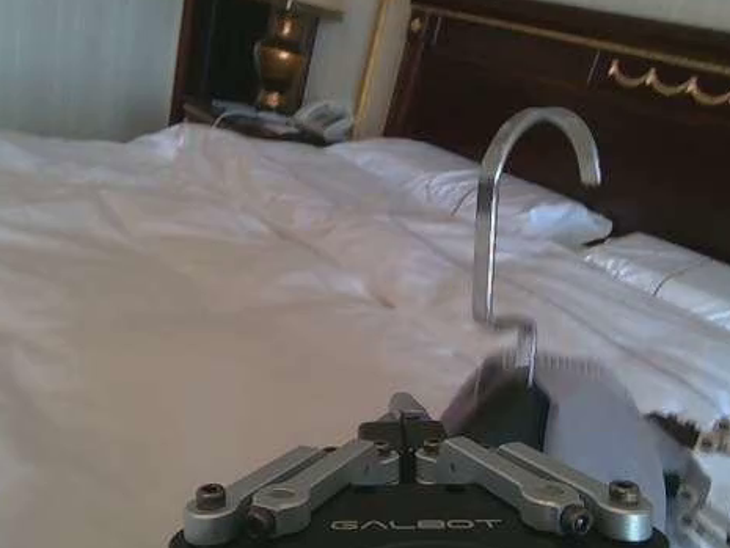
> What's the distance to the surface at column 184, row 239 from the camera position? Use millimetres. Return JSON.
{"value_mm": 1039}
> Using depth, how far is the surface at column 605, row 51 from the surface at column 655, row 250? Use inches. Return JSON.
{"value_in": 25.5}
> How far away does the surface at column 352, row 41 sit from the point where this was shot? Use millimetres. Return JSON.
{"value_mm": 2561}
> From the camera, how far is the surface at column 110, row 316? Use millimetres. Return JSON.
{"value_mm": 734}
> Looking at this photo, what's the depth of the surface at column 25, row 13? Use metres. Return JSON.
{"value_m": 3.030}
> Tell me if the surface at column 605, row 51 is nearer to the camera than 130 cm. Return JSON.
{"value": false}
